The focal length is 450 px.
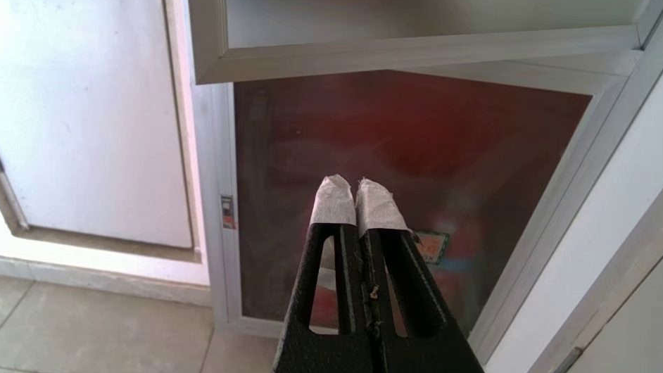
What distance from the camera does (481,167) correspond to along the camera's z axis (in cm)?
81.9

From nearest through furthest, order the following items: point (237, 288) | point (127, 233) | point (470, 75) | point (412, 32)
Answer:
point (412, 32), point (470, 75), point (237, 288), point (127, 233)

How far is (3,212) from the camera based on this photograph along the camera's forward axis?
1.239 meters

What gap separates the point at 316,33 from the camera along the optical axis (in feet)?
1.571

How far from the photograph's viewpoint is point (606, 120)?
2.409ft

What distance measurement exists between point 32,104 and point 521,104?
41.74 inches

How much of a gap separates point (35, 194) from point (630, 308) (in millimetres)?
1406

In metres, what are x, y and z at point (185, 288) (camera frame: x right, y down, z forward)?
(-0.450, 0.312, 1.363)

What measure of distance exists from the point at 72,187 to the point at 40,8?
18.73 inches

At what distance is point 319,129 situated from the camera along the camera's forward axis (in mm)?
796

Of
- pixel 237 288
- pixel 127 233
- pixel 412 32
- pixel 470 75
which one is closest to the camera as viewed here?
pixel 412 32

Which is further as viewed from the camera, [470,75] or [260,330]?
[260,330]

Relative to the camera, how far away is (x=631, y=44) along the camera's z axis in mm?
656

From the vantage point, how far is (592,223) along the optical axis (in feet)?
2.636

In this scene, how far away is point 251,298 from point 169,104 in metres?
0.493

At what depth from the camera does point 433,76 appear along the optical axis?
0.724m

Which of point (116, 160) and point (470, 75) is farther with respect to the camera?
point (116, 160)

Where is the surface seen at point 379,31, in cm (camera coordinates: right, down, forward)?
(5.1, -16.7, 50.4)

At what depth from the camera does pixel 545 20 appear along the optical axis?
582 mm

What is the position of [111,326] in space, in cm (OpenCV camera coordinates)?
(-65.5, 41.7, 130.1)

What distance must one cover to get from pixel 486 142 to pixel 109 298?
1203 mm

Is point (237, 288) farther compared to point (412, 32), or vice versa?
point (237, 288)

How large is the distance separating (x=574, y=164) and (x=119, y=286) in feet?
4.181
